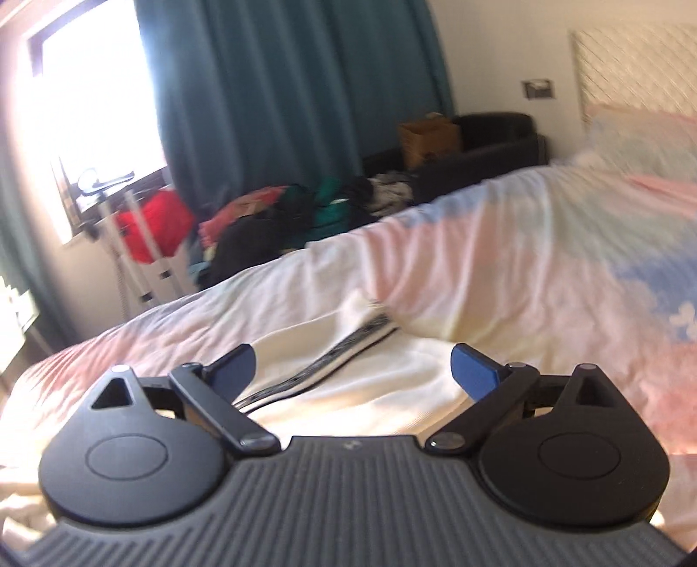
When you look at this picture and think about how far things are from the camera, which would you say is nearer, the point at (x=397, y=295) or the point at (x=144, y=144)?
Answer: the point at (x=397, y=295)
What's the 3D distance the point at (x=593, y=297) to the point at (x=442, y=375), in millimeters?
Answer: about 231 millimeters
If I'm looking through this camera, how far away is the point at (x=442, y=375), in millimeters?
Answer: about 290 millimeters
